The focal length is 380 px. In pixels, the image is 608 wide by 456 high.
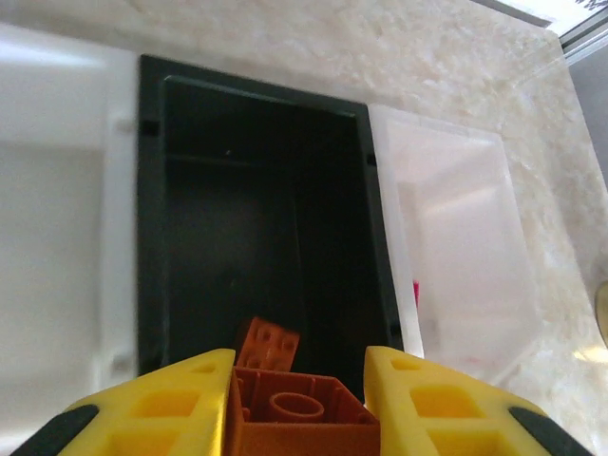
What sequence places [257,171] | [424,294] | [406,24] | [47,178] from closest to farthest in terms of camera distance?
[47,178] → [257,171] → [424,294] → [406,24]

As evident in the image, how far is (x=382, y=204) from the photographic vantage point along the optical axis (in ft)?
0.646

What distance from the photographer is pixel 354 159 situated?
0.666ft

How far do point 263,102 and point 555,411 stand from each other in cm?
38.2

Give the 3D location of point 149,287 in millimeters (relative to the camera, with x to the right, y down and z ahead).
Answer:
(-54, 20, 135)

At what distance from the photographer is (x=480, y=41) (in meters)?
0.440

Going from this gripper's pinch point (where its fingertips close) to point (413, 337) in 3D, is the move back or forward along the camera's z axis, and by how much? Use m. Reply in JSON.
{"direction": "forward", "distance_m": 0.091}

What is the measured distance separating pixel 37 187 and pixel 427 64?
360 mm

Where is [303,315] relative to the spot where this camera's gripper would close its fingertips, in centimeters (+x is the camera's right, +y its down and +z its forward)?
(0.3, 2.0, 14.8)

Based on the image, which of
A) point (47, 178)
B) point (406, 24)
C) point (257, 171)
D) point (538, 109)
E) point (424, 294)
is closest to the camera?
point (47, 178)

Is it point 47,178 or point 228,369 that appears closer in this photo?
point 228,369

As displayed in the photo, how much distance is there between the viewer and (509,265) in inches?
9.86

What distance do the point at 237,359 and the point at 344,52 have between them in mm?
268

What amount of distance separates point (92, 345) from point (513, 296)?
0.837 feet

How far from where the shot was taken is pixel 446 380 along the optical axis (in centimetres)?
7.3

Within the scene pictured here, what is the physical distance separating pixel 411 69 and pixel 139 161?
12.22 inches

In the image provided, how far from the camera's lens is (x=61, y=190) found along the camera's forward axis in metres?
0.196

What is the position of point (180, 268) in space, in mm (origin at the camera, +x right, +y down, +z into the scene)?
(-68, 21, 215)

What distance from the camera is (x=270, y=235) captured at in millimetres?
246

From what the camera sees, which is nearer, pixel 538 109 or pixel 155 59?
pixel 155 59

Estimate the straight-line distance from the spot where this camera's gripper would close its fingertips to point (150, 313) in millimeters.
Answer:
66

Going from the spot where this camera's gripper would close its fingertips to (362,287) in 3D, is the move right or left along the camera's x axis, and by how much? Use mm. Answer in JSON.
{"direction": "right", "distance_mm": 33}

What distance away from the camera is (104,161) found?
0.139m

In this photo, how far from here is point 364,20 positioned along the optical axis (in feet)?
1.144

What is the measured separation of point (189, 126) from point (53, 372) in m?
0.138

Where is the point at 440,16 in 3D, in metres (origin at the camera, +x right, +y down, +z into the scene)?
(0.159, -0.239, 0.412)

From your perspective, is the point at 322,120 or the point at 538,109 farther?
the point at 538,109
